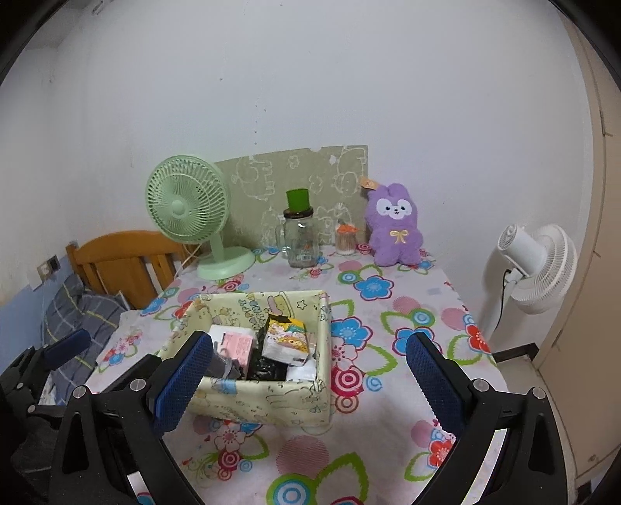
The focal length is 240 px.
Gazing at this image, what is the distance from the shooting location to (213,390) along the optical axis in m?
0.203

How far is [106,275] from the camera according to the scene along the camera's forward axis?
853 millimetres

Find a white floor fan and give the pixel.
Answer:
(540,268)

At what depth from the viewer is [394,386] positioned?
27.4cm

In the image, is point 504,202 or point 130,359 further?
point 504,202

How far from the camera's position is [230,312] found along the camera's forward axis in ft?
1.118

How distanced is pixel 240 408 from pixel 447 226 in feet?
2.335

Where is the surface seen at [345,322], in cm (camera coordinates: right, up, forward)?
(6.3, -9.7, 40.4)

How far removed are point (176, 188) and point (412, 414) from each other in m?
0.576

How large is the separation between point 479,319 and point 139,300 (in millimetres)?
1486

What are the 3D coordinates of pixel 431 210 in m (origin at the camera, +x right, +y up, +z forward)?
(0.363, 0.163, 0.628)

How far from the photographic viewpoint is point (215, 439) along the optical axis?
0.724ft

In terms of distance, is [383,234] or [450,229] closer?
[383,234]

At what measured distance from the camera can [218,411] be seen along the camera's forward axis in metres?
0.229

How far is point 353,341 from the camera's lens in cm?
36.0

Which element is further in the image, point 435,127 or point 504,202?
point 504,202

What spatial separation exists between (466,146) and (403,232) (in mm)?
359

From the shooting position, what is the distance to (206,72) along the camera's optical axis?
48.4 centimetres

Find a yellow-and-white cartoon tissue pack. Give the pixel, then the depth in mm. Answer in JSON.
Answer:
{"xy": [287, 342], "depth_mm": 267}
